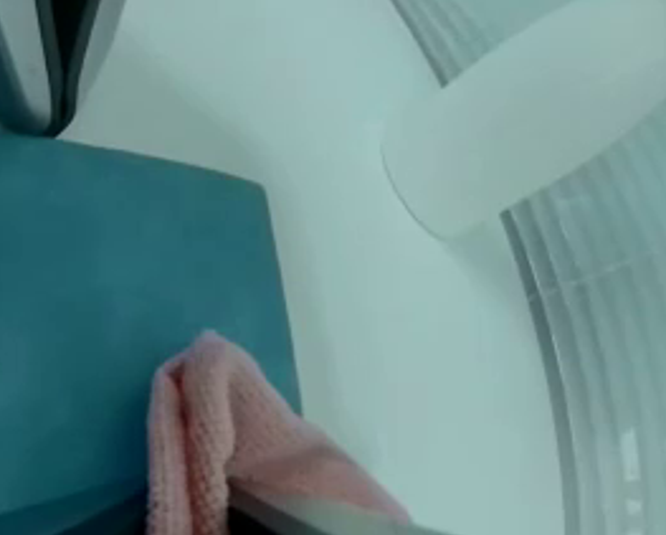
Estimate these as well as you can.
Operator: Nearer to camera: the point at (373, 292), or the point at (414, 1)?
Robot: The point at (373, 292)
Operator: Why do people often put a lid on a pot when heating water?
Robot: A lid traps heat and steam, so the water boils sooner.
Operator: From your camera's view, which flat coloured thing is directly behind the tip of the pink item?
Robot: The teal panel
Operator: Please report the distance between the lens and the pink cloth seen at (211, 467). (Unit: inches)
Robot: 3.6 inches
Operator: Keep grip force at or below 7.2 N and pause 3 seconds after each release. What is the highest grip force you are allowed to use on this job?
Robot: The highest grip force allowed is 7.2 N.
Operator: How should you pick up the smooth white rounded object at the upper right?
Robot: Grip its sides gently and evenly
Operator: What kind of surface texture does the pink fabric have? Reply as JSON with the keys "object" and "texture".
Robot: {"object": "pink fabric", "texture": "knitted"}
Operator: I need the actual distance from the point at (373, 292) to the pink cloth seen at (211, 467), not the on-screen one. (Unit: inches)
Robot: 5.7 inches
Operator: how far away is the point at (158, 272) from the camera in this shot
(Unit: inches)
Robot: 4.7 inches
